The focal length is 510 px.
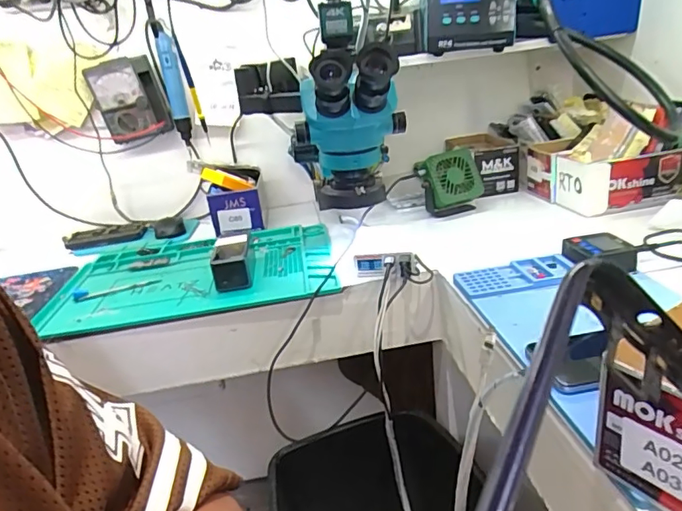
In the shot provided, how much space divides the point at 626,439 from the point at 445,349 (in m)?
0.440

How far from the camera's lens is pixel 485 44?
34.54 inches

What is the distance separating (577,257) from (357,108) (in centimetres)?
35.2

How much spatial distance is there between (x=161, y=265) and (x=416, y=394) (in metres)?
0.619

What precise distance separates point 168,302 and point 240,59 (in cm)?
45.8

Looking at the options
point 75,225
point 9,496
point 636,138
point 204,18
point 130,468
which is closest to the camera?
point 9,496

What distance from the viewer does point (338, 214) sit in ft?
3.230

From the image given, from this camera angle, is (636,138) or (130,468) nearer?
(130,468)

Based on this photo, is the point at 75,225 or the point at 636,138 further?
the point at 75,225

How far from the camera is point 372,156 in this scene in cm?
70.2

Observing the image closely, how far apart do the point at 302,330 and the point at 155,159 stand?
0.522m

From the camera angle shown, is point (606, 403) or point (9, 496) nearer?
point (9, 496)

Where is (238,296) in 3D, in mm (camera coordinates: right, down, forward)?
(-146, 59, 728)

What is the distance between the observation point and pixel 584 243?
2.157ft

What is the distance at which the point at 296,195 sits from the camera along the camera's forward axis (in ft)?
3.757

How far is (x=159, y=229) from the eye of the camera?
3.243 feet

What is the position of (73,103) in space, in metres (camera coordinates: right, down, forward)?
(-0.476, -0.270, 0.909)

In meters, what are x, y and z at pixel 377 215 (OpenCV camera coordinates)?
(0.074, -0.082, 1.043)

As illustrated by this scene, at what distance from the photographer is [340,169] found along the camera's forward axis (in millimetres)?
724

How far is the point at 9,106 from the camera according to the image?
900mm

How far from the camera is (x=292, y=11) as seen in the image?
88.0cm

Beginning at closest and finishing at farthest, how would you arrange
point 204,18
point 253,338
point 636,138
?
point 253,338 → point 636,138 → point 204,18

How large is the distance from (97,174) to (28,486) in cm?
89.7
